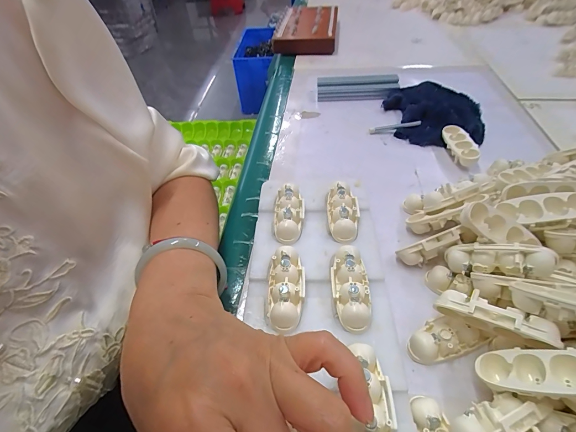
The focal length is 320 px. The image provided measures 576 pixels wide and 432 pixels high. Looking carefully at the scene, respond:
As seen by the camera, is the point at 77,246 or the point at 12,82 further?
the point at 77,246

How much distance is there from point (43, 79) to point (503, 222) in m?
0.318

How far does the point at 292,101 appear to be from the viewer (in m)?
0.477

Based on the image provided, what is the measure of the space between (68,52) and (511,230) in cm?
32.1

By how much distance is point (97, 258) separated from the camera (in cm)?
24.0

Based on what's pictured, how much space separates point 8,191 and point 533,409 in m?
0.303

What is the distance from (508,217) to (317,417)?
0.660 ft

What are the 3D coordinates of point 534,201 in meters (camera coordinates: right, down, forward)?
(0.184, -0.011, 0.239)

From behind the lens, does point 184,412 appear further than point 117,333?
No

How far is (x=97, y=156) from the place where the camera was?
0.749 feet

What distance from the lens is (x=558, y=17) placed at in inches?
25.98

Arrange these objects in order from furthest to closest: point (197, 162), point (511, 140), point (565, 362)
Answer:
1. point (511, 140)
2. point (197, 162)
3. point (565, 362)

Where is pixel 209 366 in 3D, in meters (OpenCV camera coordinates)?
(-0.030, 0.059, 0.124)

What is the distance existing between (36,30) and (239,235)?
0.634 ft

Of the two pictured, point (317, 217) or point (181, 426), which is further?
point (317, 217)

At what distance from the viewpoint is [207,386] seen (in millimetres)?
116

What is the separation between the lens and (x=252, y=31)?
94.63 inches

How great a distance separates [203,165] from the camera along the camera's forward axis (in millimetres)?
312

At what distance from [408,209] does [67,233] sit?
0.901 feet

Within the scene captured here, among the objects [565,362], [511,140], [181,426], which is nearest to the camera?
[181,426]

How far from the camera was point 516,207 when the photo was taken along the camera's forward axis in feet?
0.784

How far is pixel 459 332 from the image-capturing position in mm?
209

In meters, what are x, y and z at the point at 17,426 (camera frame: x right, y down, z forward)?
(-0.150, 0.117, 0.177)
